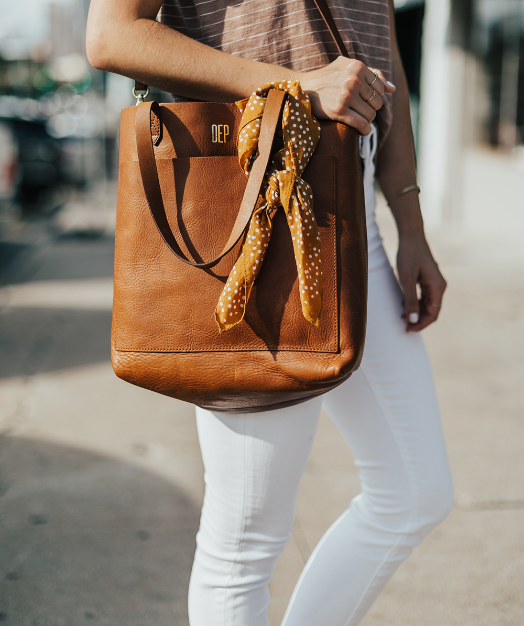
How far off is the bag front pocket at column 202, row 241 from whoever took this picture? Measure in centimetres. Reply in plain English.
The bag front pocket at column 202, row 241 is at a depth of 121.6 cm.
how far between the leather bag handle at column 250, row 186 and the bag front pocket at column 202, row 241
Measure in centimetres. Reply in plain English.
The real-world distance between the leather bag handle at column 250, row 186 and the bag front pocket at column 202, row 241 is approximately 9.0 cm.
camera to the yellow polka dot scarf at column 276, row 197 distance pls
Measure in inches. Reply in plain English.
From the viewpoint of this photo, the yellow polka dot scarf at column 276, row 197 is 46.7 in away.
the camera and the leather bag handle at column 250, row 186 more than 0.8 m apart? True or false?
true
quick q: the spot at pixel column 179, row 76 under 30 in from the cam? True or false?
false
